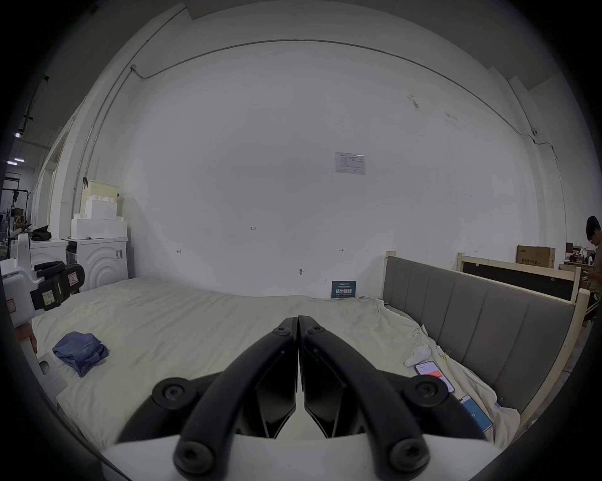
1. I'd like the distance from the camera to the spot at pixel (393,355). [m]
Somewhere near 0.496 m.
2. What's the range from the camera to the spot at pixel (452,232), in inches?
Approximately 47.4 in.
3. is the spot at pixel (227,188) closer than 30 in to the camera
No.
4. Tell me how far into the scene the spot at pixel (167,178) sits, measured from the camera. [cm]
118.8 cm from the camera.
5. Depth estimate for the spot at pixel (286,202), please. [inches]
Depth: 47.3 in.
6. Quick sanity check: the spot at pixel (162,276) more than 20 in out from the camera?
Yes.
